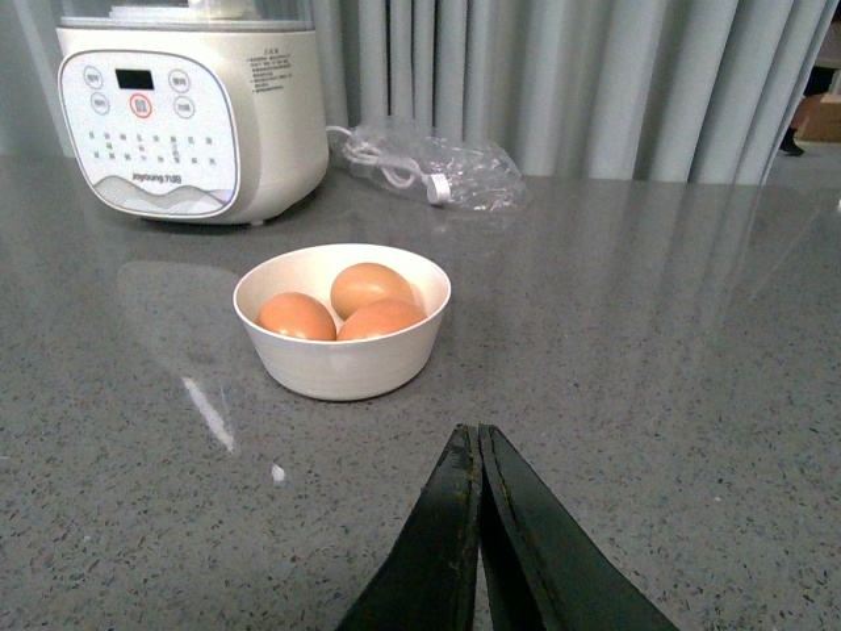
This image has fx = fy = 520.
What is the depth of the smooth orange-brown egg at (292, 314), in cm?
27.4
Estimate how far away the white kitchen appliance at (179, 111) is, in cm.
44.8
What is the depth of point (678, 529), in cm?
21.4
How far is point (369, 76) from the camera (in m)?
0.65
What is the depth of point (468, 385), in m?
0.29
